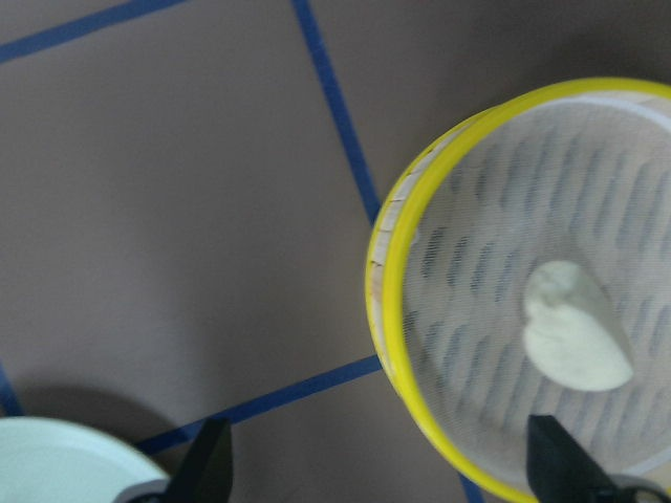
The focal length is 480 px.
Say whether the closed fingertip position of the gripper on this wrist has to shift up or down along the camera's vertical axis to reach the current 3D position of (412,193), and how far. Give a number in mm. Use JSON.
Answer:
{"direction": "up", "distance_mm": 85}

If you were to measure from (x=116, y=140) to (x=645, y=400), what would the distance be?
333mm

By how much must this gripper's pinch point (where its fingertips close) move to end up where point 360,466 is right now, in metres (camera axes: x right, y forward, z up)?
(0.001, 0.142, -0.076)

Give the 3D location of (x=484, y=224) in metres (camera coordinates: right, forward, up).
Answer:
(0.080, 0.267, 0.014)

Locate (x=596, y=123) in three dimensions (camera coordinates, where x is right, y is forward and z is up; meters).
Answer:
(0.130, 0.247, 0.065)

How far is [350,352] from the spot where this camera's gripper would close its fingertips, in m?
0.135

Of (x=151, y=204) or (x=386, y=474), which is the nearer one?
(x=151, y=204)

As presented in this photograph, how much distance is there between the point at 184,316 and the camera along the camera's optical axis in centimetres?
28.7

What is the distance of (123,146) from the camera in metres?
0.277

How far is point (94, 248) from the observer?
281 millimetres

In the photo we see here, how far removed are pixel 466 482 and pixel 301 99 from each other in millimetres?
258

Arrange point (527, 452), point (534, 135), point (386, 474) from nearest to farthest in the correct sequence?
point (527, 452) → point (534, 135) → point (386, 474)

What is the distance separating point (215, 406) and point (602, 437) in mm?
222

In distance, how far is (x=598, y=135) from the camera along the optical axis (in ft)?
0.823

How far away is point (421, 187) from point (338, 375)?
13.5cm

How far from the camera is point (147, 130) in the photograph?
27.7 centimetres

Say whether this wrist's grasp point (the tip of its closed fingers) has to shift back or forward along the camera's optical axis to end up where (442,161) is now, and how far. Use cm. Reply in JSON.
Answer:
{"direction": "forward", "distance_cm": 6.1}

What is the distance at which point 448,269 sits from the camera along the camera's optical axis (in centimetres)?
26.8

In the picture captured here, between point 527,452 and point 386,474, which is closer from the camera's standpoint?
point 527,452

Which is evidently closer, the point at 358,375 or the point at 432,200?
the point at 432,200

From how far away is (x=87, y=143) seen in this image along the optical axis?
0.276m

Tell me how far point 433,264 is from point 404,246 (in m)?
0.051

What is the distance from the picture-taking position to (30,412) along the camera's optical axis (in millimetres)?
285

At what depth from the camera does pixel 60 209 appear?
278 mm

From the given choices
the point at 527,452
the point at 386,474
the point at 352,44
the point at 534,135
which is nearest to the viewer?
the point at 527,452

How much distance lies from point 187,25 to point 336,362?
214 mm

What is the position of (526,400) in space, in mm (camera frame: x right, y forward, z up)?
(104, 269, -83)
